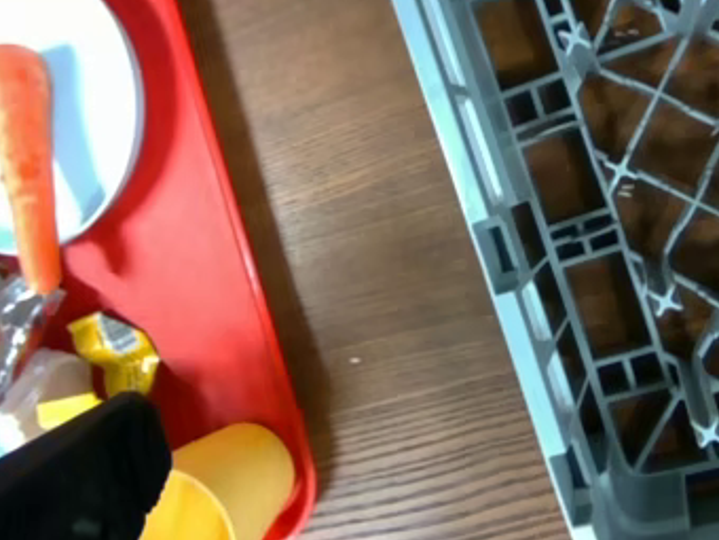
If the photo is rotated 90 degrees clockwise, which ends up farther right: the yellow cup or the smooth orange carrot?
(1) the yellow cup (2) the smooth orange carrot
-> (2)
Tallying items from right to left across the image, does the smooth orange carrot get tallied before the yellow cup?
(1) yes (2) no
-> (2)
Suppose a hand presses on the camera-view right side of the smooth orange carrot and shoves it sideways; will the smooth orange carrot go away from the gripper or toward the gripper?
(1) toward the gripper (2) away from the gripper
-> (2)
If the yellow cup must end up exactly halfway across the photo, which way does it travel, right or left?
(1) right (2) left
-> (1)
